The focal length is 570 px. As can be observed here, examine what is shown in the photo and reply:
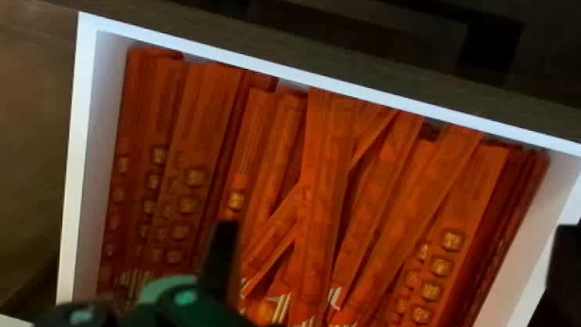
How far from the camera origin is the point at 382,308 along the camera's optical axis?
483 mm

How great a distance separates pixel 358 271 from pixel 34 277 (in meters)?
0.275

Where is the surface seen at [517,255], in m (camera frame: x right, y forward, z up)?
(0.168, 0.426, -0.068)

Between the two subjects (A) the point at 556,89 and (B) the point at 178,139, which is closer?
(A) the point at 556,89

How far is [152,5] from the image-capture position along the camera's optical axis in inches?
13.38

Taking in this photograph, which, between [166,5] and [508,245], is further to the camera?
[508,245]

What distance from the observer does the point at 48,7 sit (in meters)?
1.186

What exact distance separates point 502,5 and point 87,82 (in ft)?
3.044

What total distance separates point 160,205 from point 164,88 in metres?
0.102

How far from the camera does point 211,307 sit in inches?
4.38

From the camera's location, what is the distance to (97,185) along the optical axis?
1.461 ft

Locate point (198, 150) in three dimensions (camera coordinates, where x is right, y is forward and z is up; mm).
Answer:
(-75, 468, 11)

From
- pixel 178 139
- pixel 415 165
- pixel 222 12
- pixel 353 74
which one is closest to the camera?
pixel 353 74

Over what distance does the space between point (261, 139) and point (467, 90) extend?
7.04 inches

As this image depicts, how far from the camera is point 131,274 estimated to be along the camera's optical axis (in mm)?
517

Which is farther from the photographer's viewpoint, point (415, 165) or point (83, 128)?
point (415, 165)

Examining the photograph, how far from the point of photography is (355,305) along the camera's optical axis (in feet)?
1.589

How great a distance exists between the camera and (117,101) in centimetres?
43.7

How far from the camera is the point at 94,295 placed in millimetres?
508

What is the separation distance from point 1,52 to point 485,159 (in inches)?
36.79

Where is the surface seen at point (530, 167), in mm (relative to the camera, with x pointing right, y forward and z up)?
(180, 433, -3)

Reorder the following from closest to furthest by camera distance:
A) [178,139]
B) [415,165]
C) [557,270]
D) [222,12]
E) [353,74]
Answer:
[557,270], [353,74], [222,12], [415,165], [178,139]

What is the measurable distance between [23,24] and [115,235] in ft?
2.915
